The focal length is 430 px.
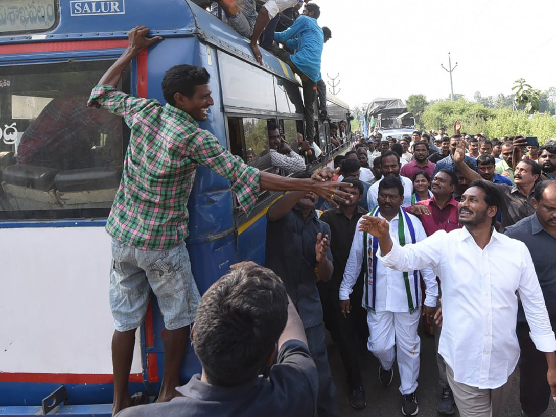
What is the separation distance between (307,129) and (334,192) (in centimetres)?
404

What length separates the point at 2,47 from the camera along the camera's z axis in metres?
2.37

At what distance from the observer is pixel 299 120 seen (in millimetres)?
5746

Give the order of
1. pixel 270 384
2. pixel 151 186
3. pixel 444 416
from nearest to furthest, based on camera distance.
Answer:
pixel 270 384 < pixel 151 186 < pixel 444 416

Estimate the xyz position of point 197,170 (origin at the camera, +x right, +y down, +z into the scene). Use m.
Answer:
(-0.45, -0.21, 2.35)

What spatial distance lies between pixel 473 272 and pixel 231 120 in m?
1.77

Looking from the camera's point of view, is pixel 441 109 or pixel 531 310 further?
pixel 441 109

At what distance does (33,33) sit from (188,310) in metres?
1.76

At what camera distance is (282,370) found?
55.0 inches

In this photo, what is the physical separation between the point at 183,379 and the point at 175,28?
1.96 meters

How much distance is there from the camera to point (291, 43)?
5727 mm

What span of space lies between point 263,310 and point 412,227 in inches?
97.0

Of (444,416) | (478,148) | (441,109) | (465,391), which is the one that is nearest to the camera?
(465,391)

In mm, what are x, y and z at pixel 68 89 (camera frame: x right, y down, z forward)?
(-1182, -674, 2400)

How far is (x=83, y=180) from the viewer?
239 cm

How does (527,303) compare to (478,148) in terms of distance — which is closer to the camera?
(527,303)

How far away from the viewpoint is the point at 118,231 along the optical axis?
7.19ft

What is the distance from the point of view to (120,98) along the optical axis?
221cm

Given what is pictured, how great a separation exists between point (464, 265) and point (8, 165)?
268 cm

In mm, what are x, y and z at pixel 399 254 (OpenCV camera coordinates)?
(730, 274, 2578)

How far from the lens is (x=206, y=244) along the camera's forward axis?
93.4 inches

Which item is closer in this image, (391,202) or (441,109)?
(391,202)

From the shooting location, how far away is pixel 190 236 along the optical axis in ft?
7.73
